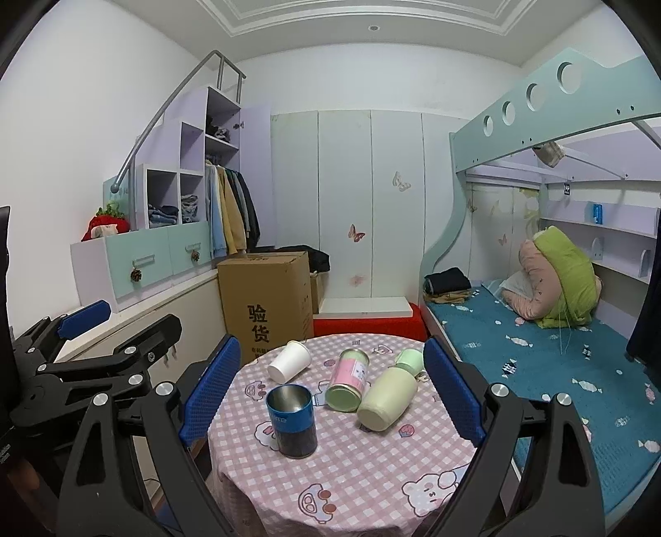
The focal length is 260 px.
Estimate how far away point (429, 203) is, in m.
1.759
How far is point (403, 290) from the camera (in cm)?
192.5
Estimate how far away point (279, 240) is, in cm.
192.9
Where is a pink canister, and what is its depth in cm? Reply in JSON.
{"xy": [350, 385], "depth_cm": 41.2}
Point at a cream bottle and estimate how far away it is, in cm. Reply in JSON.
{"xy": [391, 393], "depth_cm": 37.4}
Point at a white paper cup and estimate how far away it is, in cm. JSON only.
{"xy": [289, 366], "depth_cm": 51.2}
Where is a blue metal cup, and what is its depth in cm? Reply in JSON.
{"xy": [291, 419], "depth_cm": 29.2}
